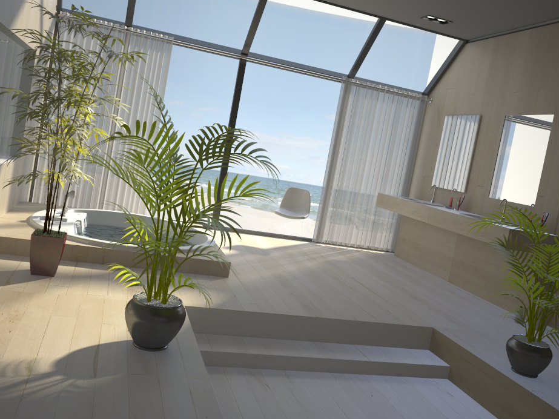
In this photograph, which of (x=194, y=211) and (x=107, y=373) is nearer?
(x=107, y=373)

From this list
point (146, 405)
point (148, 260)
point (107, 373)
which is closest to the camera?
point (146, 405)

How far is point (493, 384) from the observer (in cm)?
332

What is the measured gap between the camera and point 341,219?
6.78m

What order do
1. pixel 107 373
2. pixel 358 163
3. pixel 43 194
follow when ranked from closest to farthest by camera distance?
pixel 107 373 → pixel 43 194 → pixel 358 163

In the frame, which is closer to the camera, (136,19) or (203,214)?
(203,214)

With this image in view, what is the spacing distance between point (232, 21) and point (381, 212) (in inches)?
439

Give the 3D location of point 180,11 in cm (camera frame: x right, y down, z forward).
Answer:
(-293, -589, 1567)

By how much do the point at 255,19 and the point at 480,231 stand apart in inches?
129

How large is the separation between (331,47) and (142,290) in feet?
47.1

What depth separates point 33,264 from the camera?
11.3 feet

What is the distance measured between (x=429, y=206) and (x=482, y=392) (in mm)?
2644

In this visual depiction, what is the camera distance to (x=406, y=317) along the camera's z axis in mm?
4112

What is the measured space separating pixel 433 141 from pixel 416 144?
0.27m

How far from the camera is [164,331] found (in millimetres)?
2594

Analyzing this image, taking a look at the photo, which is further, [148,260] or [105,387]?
[148,260]

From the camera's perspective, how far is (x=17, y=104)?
4554 mm

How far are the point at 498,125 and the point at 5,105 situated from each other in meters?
4.66

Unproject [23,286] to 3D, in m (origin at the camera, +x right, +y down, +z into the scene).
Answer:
(-1.53, 0.46, 3.23)

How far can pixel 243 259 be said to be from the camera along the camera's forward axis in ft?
16.7

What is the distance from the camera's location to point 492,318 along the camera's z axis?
4597mm

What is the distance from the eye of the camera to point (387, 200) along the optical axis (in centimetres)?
655

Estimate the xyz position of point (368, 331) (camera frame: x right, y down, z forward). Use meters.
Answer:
(0.63, 0.86, 3.82)
